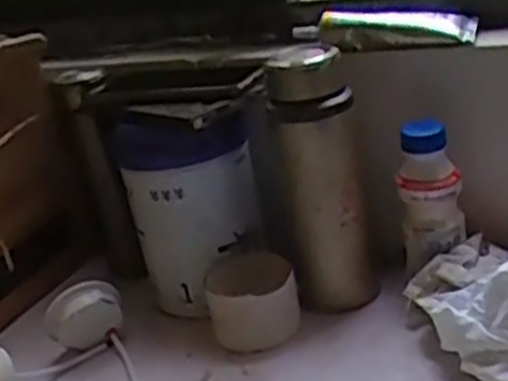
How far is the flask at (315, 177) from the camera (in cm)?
73.4
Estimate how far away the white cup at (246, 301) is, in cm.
72.6
